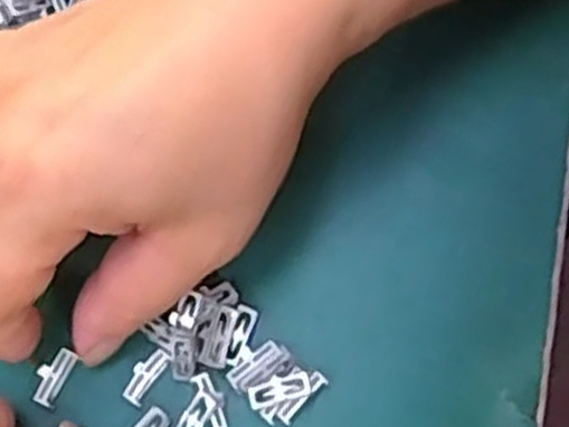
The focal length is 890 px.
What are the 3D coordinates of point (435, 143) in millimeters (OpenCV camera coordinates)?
(45, -22, 272)

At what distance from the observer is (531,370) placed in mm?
246

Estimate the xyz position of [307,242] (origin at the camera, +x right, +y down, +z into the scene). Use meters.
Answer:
(0.006, 0.008, 0.261)

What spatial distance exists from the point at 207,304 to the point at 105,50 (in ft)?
0.268

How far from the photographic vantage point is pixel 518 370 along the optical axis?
24.7cm

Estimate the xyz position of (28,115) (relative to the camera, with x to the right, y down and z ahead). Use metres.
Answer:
(-0.056, -0.021, 0.189)

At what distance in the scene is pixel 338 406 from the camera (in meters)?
0.244

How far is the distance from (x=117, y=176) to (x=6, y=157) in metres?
0.024

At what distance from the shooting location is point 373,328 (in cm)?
25.2

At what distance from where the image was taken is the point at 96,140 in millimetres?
187

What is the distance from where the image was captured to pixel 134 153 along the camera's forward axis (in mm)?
191

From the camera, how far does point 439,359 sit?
24.9cm

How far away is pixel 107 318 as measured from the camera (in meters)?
0.229

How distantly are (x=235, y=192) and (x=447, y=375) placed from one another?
85 mm

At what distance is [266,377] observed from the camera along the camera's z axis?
24.1 centimetres
